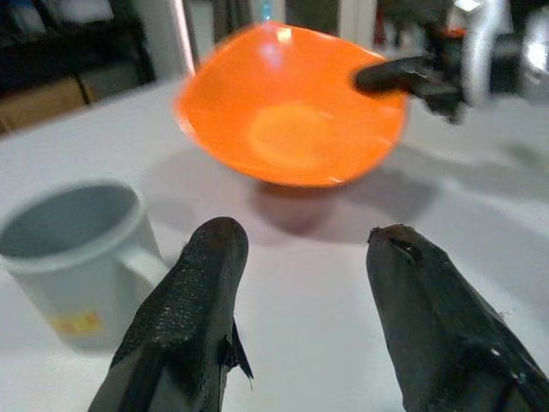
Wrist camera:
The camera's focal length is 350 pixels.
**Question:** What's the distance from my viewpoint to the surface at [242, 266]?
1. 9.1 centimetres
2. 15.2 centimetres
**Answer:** 1. 9.1 centimetres

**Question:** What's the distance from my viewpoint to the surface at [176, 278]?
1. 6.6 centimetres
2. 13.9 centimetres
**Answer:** 1. 6.6 centimetres

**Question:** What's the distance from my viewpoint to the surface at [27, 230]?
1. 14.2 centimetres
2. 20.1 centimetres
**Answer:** 2. 20.1 centimetres

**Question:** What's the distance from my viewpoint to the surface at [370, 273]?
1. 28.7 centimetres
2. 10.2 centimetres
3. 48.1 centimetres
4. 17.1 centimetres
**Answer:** 2. 10.2 centimetres

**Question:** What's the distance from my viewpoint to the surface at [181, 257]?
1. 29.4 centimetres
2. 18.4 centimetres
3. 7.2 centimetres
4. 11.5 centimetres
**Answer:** 3. 7.2 centimetres

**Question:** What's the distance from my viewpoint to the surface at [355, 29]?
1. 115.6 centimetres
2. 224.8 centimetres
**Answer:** 1. 115.6 centimetres

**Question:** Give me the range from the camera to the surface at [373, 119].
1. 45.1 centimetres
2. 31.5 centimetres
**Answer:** 2. 31.5 centimetres

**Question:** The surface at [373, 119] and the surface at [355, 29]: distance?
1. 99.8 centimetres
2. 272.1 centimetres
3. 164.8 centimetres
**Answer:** 1. 99.8 centimetres

